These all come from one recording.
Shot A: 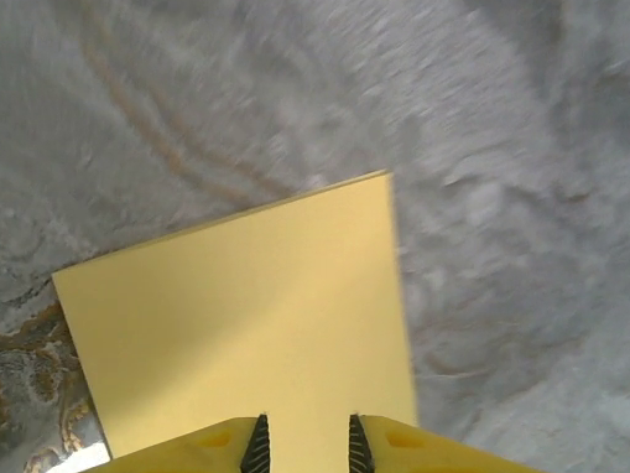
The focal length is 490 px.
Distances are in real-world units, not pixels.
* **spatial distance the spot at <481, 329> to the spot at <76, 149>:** 160 mm
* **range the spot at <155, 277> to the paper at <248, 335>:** 29 mm
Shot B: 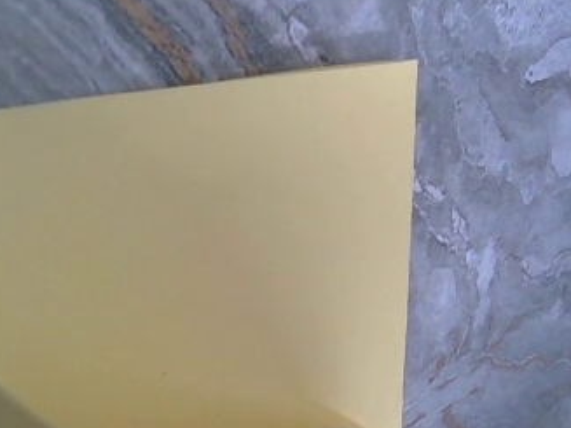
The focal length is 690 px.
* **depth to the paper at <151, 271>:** 69 mm
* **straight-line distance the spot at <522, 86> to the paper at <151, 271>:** 76 mm
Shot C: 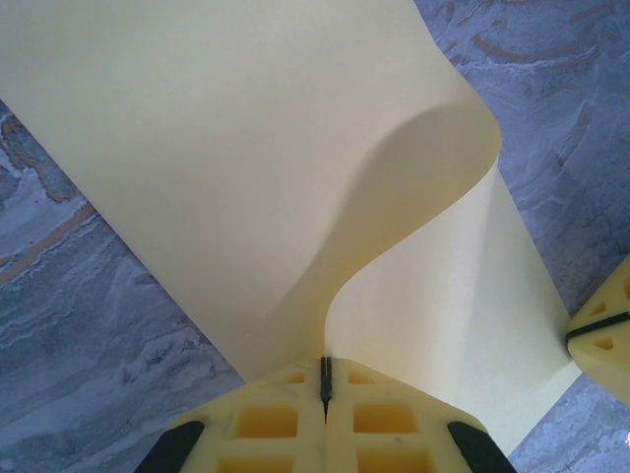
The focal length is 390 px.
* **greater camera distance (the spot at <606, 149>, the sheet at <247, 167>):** the spot at <606, 149>
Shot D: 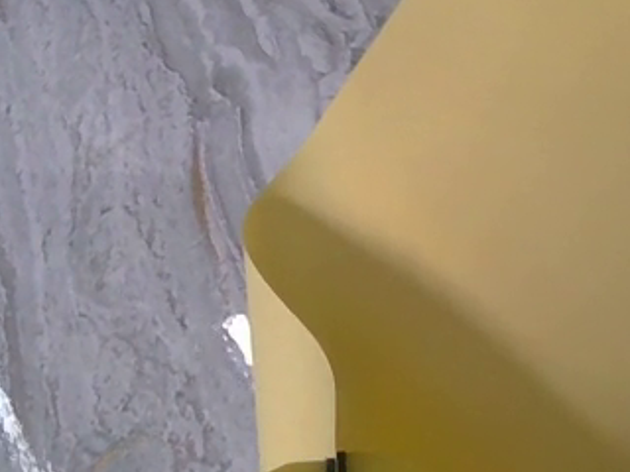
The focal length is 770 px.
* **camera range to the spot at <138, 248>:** 154 mm
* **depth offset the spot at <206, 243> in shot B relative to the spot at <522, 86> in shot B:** -43 mm
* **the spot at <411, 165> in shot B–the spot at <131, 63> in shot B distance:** 44 mm
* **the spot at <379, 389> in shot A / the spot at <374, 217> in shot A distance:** 57 mm
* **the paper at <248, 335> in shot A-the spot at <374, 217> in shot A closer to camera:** the paper at <248, 335> in shot A
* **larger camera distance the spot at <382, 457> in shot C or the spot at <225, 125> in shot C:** the spot at <225, 125> in shot C
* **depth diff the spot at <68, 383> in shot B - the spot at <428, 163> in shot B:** -37 mm
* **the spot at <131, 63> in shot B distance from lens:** 66 mm
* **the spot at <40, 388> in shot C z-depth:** 80 mm
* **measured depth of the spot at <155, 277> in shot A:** 103 mm
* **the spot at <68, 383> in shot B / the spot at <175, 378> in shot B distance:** 12 mm
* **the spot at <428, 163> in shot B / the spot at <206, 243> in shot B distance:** 43 mm
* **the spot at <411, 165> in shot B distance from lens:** 96 mm
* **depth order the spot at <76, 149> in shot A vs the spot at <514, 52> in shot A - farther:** the spot at <514, 52> in shot A
